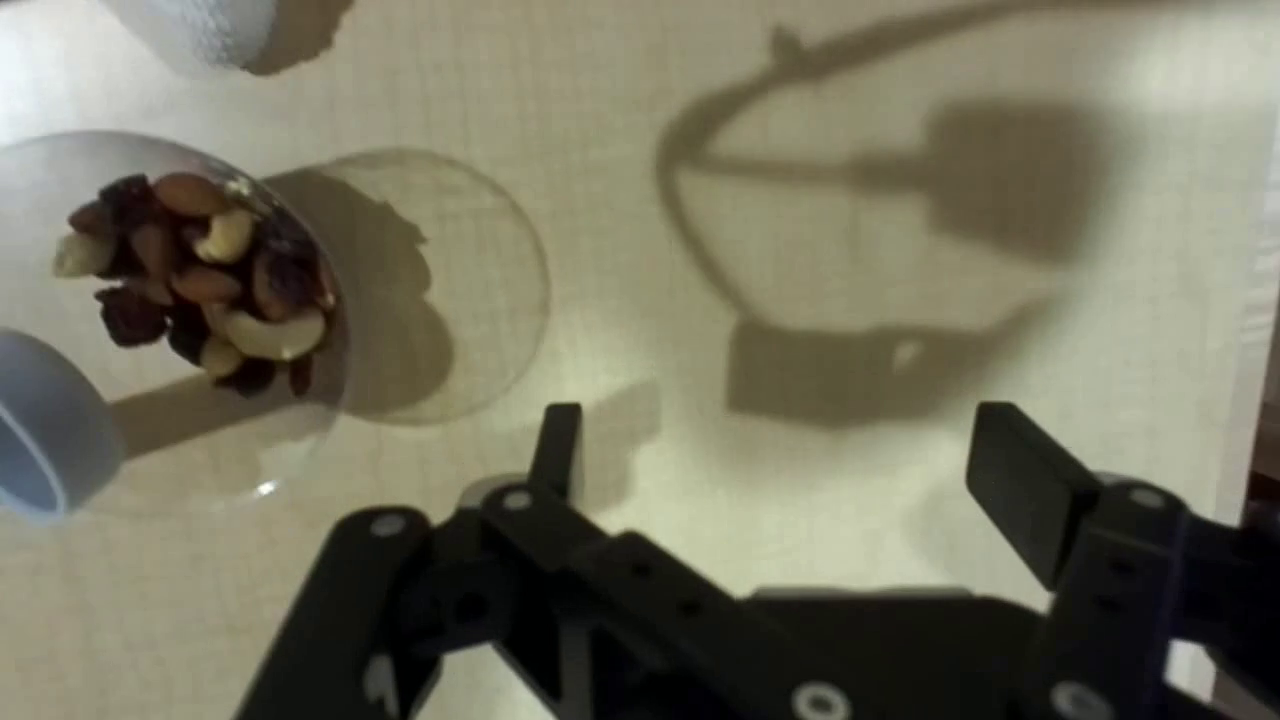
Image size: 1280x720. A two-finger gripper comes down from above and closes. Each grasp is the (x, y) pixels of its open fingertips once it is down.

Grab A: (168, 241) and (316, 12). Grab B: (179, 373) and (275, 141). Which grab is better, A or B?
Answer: B

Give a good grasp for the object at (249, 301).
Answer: [[177, 371], [307, 167]]

